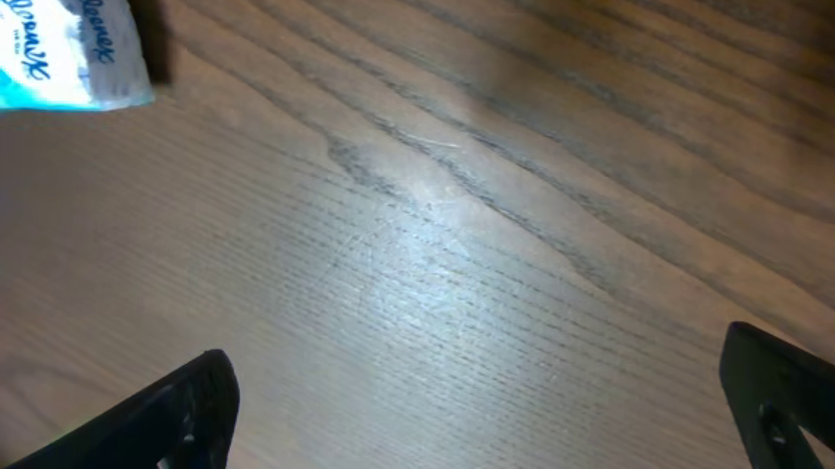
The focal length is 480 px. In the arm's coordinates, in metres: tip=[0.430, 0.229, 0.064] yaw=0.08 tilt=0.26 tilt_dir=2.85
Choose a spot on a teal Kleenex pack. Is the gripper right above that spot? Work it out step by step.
Teal Kleenex pack: at (73, 67)
Spot straight below the gripper: (515, 240)
Gap right in the image ≈ -0.133 m
Gap up in the image ≈ 0.056 m
Image right, in the arm's axes = (cos(yaw), sin(yaw)) = (cos(0.08), sin(0.08)) = (0.997, 0.080)
Image up, in the arm's axes = (-sin(yaw), cos(yaw)) = (-0.080, 0.997)
Move = gap right × image right + gap up × image up = -0.133 × (0.997, 0.080) + 0.056 × (-0.080, 0.997) = (-0.137, 0.045) m
Target = tip + move = (0.430, 0.229) + (-0.137, 0.045) = (0.293, 0.274) m
Distance to move = √((-0.137)² + 0.045²) = 0.144 m
Lined up (within 0.02 m)? 0.144 ≥ 0.02, so no
